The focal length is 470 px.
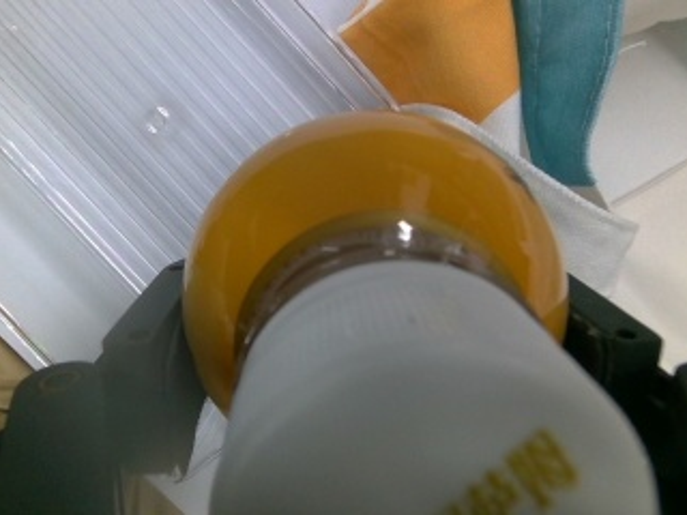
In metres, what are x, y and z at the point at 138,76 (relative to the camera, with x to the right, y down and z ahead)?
(-0.102, -0.090, 0.225)

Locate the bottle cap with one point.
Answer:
(430, 395)

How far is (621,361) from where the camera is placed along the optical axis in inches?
2.94

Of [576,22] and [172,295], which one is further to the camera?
[576,22]

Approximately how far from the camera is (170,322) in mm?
82

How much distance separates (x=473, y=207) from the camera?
78 mm

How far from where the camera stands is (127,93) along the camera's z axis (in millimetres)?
227

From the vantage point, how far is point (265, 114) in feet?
0.737

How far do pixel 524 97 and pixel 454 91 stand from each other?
0.026 m

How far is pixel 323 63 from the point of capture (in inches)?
8.61

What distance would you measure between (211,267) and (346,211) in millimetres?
25

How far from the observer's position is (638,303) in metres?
0.227

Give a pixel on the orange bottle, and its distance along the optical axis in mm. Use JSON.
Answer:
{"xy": [376, 202], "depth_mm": 76}

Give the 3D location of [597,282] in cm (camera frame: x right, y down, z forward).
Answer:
(7.4, 0.7, 14.0)

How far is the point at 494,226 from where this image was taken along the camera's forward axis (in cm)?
7.8

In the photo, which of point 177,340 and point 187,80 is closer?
point 177,340

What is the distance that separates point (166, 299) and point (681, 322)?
239 millimetres

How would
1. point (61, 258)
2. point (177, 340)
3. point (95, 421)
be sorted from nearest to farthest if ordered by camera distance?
point (95, 421) → point (177, 340) → point (61, 258)
